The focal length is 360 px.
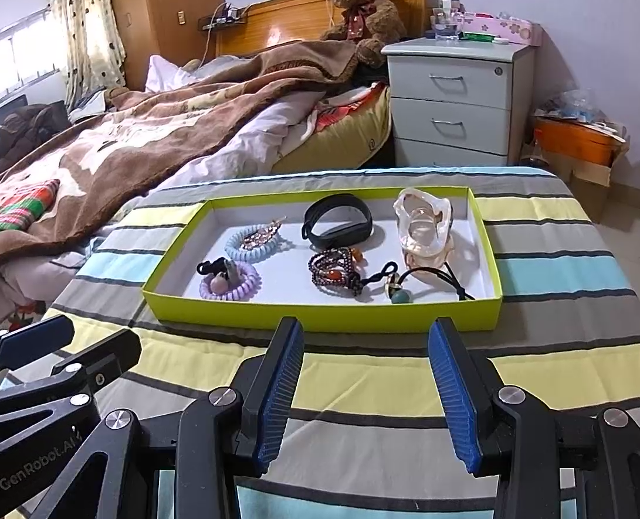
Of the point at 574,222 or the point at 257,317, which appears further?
the point at 574,222

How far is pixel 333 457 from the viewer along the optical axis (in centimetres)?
18.5

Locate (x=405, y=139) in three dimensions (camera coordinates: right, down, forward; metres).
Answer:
(0.269, -0.388, 1.097)

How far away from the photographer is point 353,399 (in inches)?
8.38

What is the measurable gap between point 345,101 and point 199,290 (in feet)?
3.006

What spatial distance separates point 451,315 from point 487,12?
1.372 metres

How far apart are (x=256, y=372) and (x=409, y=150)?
1.131 m

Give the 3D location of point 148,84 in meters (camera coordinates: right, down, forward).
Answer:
(-1.057, -1.011, 1.796)

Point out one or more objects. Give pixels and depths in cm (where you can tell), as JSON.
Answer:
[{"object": "striped table", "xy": [396, 430], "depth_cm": 19.1}, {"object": "shallow lime-green tray", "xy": [308, 316]}, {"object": "bead", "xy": [400, 297]}, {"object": "beaded bracelet", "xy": [335, 272]}, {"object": "black wristband", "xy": [337, 219]}, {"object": "gold clip", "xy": [256, 242], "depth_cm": 34.5}]

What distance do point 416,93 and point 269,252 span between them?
0.865 m

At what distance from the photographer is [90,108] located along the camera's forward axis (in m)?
1.978

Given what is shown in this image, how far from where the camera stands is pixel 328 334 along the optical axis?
0.257 m

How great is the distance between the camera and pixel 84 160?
3.103ft

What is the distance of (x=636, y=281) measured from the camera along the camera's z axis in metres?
0.773

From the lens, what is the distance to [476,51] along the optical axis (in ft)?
2.594

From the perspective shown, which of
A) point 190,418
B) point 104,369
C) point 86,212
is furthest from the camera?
point 86,212

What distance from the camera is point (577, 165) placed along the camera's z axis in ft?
3.030

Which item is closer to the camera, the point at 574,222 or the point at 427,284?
the point at 427,284
